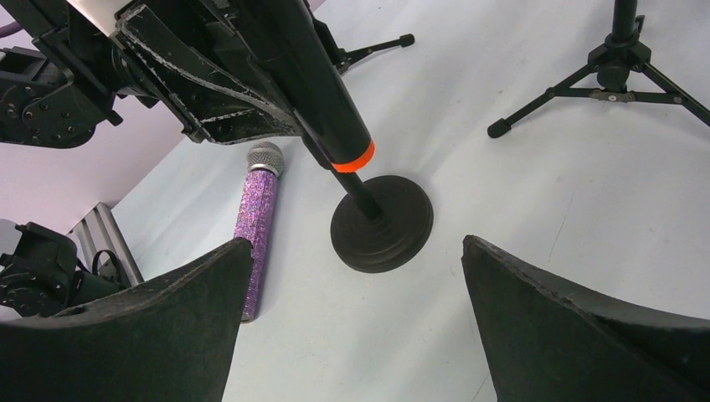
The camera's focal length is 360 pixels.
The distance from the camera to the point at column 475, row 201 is 35 centimetres.
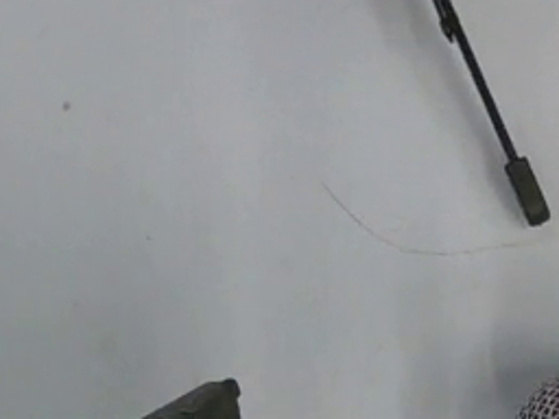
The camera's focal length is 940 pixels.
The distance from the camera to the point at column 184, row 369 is 32 centimetres.
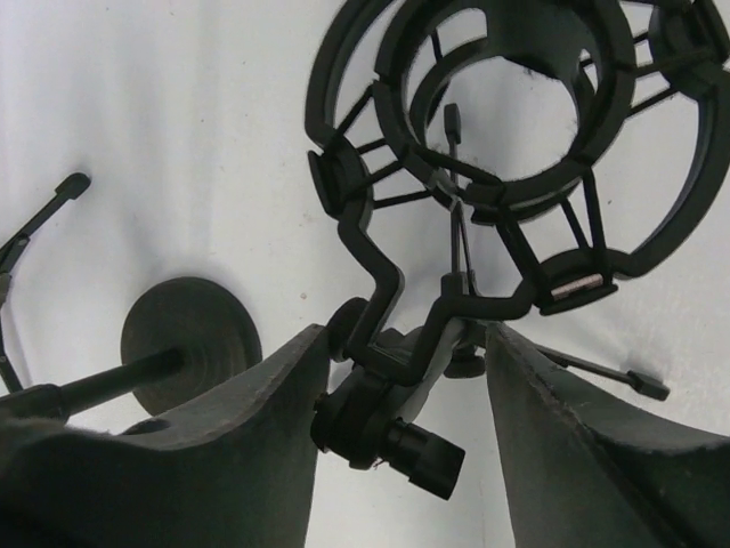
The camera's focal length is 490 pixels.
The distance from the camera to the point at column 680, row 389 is 26 centimetres.
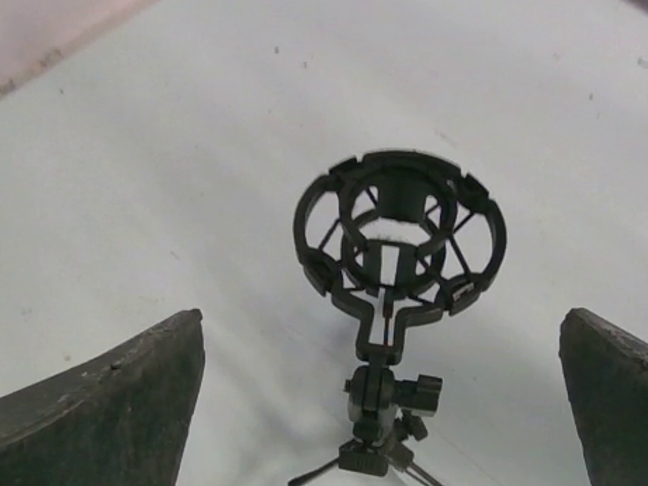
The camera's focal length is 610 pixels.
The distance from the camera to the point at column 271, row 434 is 41 centimetres.
